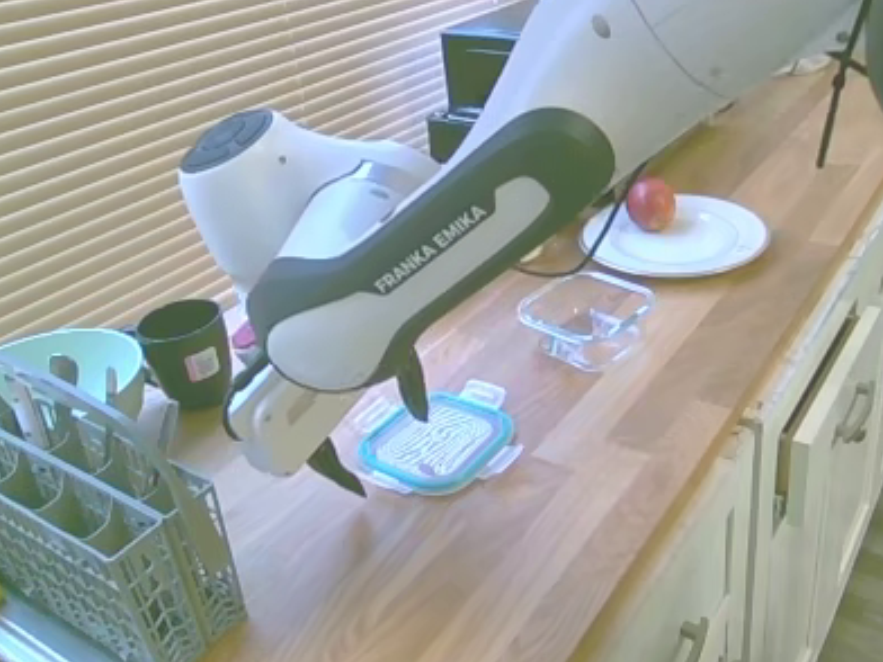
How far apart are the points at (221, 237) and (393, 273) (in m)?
0.172
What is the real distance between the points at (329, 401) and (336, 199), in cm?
21.3
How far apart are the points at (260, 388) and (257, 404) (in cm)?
1.4
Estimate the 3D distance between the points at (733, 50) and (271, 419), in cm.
43.3
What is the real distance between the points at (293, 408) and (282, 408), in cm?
1.4
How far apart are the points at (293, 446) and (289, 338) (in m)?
0.204
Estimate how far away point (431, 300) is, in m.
0.487
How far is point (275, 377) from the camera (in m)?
0.656
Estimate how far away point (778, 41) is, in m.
0.414
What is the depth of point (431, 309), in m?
0.490
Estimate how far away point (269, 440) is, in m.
0.654
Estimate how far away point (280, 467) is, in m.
0.670
